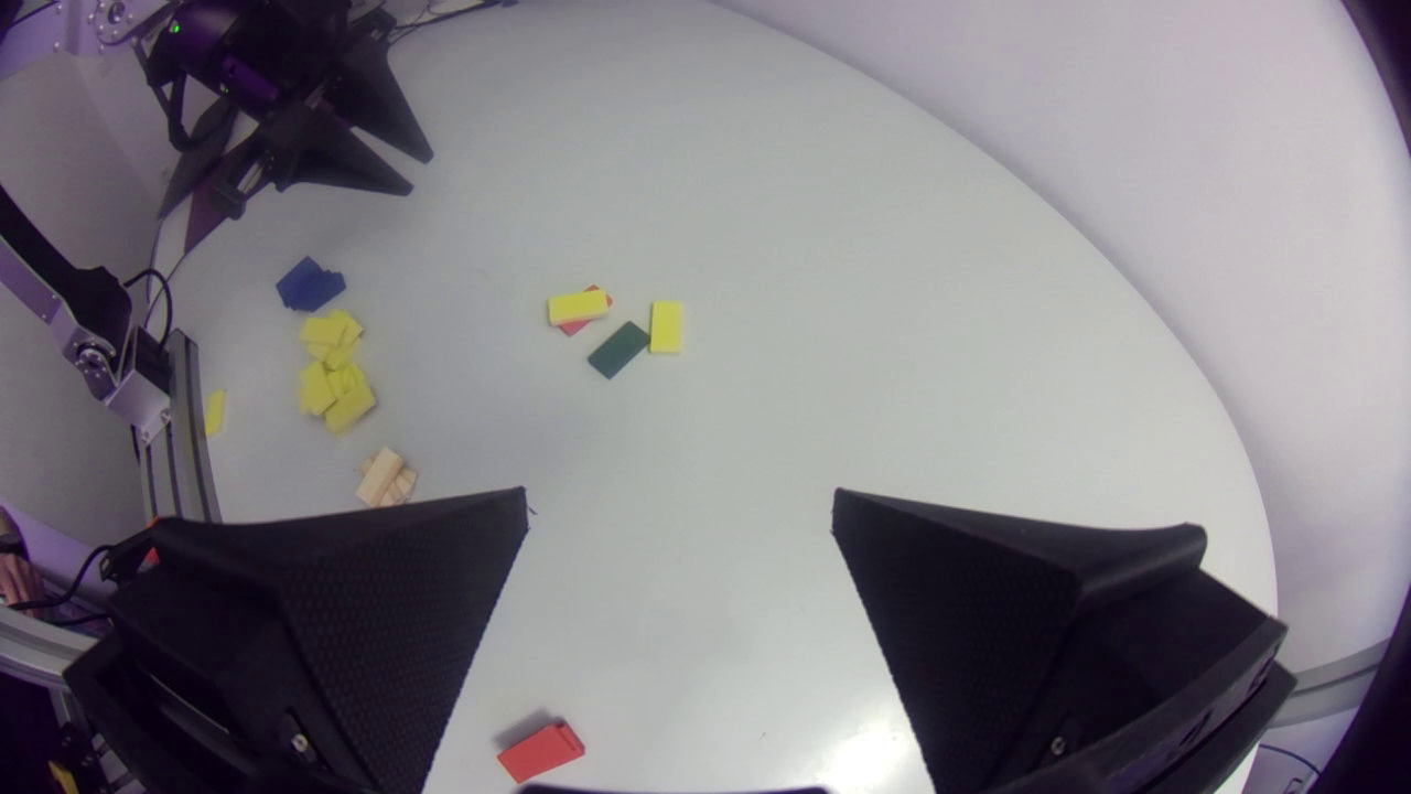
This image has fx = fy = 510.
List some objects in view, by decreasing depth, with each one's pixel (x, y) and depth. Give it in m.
- yellow block: [666, 320]; 0.355 m
- yellow block: [562, 309]; 0.354 m
- dark green block: [629, 340]; 0.348 m
- blue block: [307, 287]; 0.341 m
- yellow block: [324, 331]; 0.313 m
- yellow block: [345, 411]; 0.302 m
- yellow block: [316, 396]; 0.295 m
- red block: [555, 744]; 0.211 m

